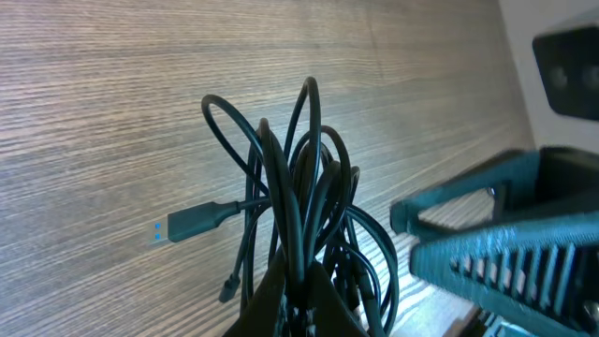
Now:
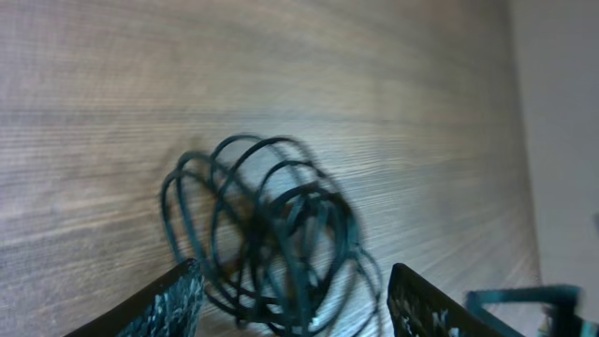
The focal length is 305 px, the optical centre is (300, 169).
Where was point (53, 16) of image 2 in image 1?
out of view
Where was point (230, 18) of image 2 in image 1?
out of view
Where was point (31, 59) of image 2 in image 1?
out of view
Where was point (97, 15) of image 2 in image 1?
out of view
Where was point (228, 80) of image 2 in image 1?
[121, 17]
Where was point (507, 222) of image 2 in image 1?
[495, 141]
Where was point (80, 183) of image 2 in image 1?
out of view
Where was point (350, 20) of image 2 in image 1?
out of view
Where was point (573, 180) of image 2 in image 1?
hidden
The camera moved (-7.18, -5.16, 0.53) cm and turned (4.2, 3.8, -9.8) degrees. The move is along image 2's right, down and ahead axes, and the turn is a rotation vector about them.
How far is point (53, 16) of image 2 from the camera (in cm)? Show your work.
Same point in image 1: out of view, so can't triangulate
Depth by eye ≈ 14.5 cm
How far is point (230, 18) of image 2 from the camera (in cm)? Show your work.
Same point in image 1: out of view, so can't triangulate
Depth by eye ≈ 20.9 cm
